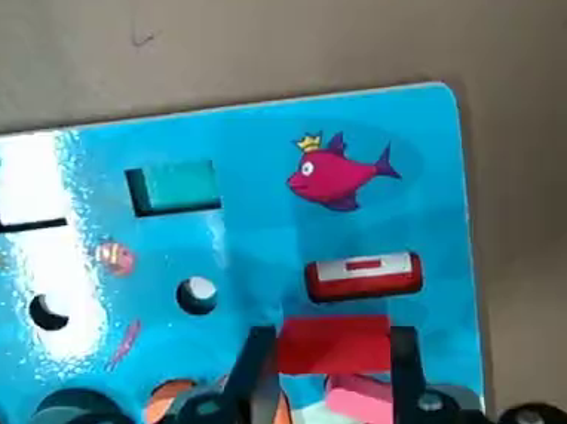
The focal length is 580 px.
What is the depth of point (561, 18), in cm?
15.3
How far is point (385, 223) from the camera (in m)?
0.163
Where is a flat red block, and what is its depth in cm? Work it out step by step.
Pixel: (333, 344)
Opposite edges: (331, 316), (333, 375)
Apparent size = √((333 - 331)² + (375 - 316)²) = 59 px
Actual size ≈ 1.6 cm
Depth = focal length · actual size / apparent size = 580 · 1.6 / 59 = 15.7 cm
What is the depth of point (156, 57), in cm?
15.5
